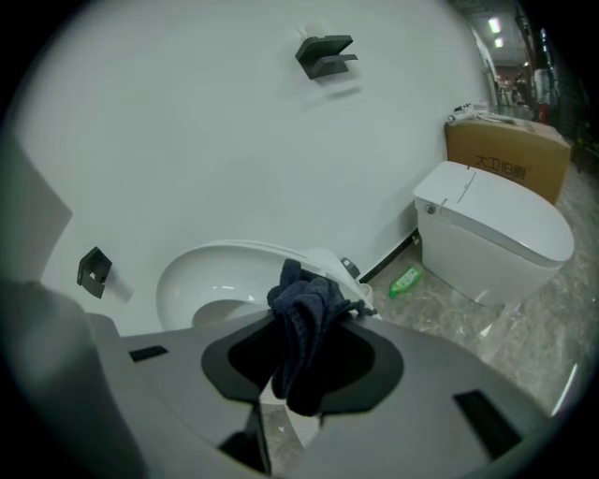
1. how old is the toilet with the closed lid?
Can't tell its age from a photo.
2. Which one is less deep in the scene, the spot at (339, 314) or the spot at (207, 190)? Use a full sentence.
Between the spot at (339, 314) and the spot at (207, 190), the lens is nearest to the spot at (339, 314).
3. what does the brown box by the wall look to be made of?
Cardboard
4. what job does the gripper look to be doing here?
It seems to be cleaning a white bathroom fixture with a dark cloth.
